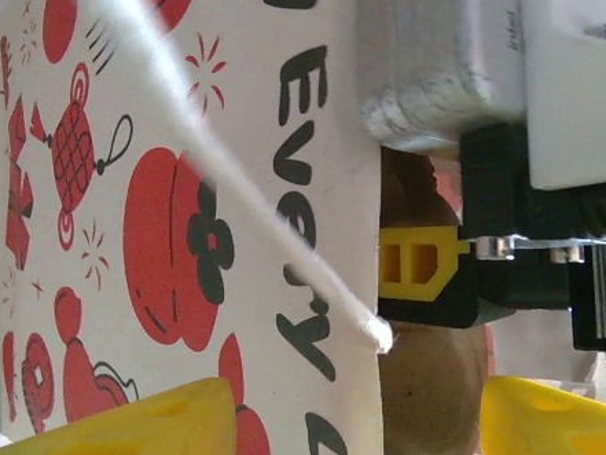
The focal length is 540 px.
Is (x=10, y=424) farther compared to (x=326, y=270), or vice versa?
(x=10, y=424)

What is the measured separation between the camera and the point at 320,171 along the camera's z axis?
10.2 cm

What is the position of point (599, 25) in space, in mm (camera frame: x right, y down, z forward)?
(44, -30, 74)

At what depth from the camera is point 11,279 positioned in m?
0.259

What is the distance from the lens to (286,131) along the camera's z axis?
108 millimetres

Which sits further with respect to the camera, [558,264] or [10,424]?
[10,424]

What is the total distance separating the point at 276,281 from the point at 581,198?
0.205ft

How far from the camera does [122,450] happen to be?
0.243ft

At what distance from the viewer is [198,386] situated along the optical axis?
0.292 feet

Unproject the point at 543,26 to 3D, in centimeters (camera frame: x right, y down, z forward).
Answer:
(3.2, -2.7, 6.8)

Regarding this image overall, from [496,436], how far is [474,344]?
7.5 cm

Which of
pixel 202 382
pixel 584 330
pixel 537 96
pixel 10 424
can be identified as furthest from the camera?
pixel 10 424

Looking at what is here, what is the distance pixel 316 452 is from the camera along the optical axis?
0.354 ft

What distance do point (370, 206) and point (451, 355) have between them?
0.248 ft

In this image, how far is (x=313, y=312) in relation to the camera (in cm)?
10.6

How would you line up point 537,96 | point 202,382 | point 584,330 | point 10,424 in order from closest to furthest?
point 537,96
point 202,382
point 584,330
point 10,424

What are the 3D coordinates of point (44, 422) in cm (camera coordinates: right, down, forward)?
(-10.5, 7.9, 23.2)

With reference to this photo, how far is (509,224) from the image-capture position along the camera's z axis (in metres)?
0.076

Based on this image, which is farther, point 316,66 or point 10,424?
point 10,424

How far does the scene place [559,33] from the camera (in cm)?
6.8

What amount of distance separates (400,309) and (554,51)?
0.088 meters
